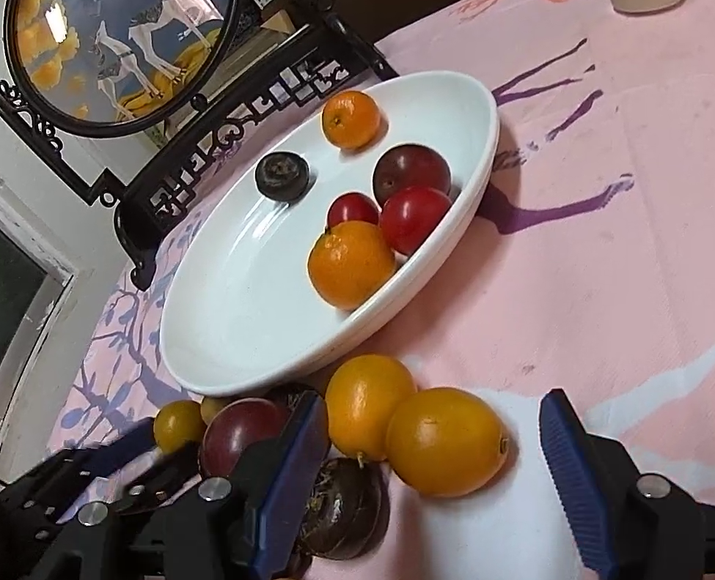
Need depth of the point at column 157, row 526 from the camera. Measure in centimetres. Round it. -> Looks like 8 cm.
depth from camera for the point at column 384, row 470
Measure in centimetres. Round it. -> Around 16 cm.
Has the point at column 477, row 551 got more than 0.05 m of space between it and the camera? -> Yes.
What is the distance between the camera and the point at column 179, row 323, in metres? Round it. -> The depth is 0.30 m.
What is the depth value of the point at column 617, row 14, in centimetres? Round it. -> Around 26 cm.
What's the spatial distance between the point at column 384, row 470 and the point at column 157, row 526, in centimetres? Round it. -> It's about 11 cm.
